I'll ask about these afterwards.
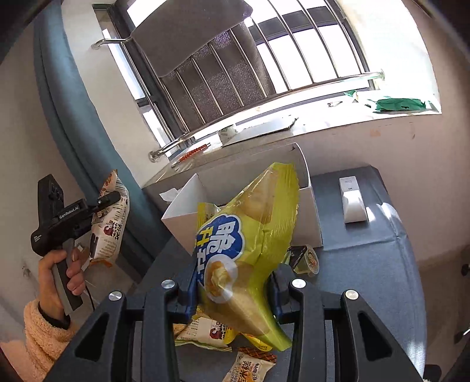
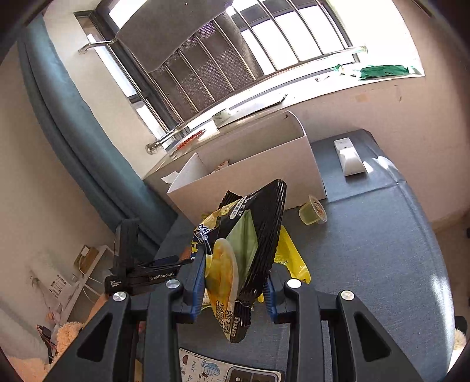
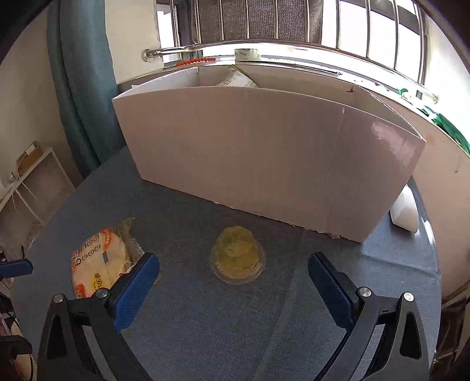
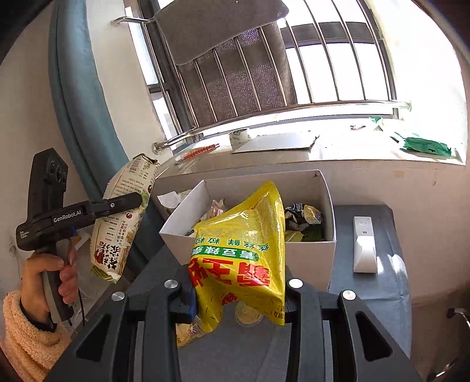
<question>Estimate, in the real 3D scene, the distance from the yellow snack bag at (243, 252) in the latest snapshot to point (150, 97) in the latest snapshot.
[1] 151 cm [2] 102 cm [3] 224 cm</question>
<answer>[2]</answer>
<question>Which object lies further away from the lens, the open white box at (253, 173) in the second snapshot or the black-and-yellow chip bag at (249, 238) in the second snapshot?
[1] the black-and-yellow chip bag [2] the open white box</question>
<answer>[2]</answer>
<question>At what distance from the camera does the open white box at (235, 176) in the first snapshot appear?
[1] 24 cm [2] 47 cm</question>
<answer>[2]</answer>
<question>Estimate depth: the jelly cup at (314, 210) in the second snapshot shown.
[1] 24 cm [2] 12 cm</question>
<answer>[1]</answer>
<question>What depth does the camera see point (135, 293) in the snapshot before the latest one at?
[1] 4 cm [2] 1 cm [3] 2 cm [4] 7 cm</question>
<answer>[4]</answer>
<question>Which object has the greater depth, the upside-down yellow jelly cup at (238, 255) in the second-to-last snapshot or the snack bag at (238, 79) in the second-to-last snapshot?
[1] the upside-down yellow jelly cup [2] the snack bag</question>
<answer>[2]</answer>
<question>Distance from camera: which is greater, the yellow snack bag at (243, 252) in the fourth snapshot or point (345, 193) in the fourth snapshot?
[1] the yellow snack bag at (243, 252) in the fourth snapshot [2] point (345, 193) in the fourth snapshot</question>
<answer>[2]</answer>
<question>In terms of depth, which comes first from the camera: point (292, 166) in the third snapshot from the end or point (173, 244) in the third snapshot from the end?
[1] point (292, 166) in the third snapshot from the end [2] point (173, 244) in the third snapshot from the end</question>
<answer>[1]</answer>
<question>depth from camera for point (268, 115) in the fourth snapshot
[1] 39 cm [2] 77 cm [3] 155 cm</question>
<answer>[2]</answer>
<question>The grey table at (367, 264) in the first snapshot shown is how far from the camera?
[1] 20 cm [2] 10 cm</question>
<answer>[1]</answer>
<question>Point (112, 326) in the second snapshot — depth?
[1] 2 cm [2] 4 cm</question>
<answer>[2]</answer>
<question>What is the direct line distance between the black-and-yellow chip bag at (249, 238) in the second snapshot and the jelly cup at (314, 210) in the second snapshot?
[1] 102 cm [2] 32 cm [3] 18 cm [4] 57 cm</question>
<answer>[3]</answer>
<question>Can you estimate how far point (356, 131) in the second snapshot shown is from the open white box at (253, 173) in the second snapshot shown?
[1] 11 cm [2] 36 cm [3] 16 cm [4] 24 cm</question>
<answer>[2]</answer>
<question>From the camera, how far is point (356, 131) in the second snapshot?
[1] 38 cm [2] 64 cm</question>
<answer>[1]</answer>
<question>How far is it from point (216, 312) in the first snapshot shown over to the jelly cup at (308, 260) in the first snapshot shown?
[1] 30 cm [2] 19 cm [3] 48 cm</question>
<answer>[2]</answer>
